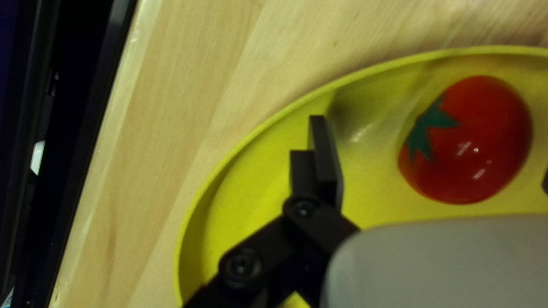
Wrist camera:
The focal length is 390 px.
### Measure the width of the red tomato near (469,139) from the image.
~54 mm

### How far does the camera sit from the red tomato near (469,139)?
~151 mm

